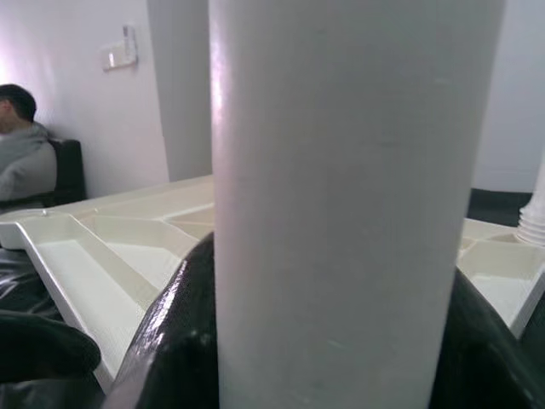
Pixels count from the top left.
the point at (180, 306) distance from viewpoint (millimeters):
61
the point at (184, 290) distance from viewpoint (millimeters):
64
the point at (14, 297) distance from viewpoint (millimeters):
330
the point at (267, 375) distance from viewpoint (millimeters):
55
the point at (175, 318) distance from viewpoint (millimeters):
59
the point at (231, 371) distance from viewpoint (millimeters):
57
